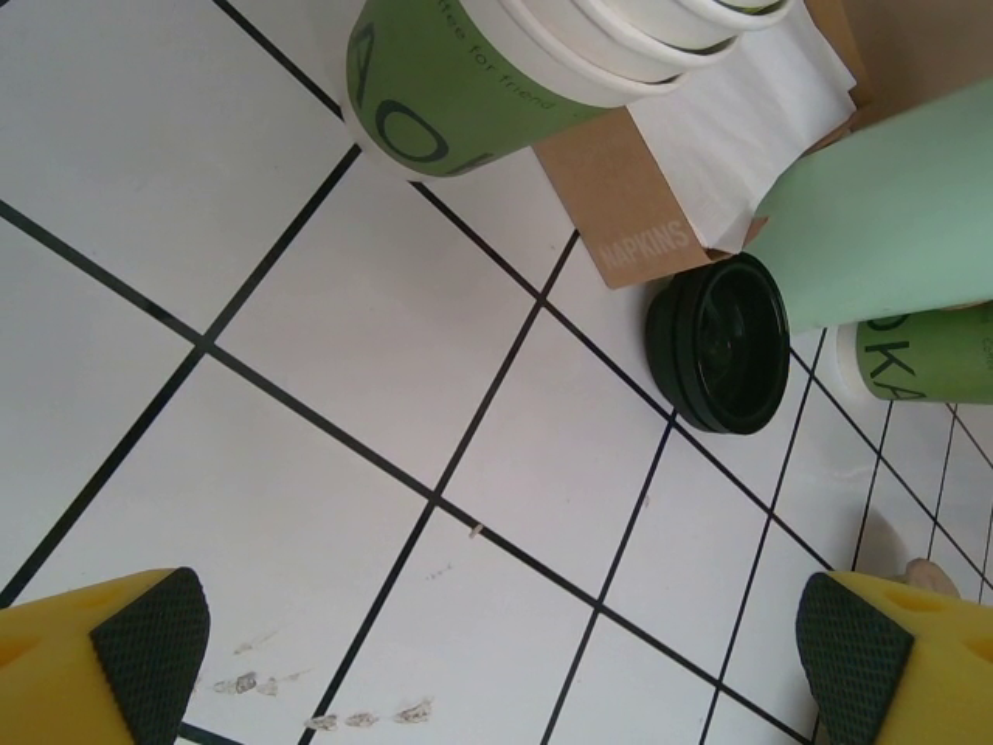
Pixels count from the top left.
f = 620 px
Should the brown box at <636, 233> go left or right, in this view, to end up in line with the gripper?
left
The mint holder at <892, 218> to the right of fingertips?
Yes
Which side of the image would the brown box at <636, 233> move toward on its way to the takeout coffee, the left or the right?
right
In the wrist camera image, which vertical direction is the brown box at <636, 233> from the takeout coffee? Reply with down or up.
up
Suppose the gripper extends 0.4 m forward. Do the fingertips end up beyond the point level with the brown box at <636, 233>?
Yes
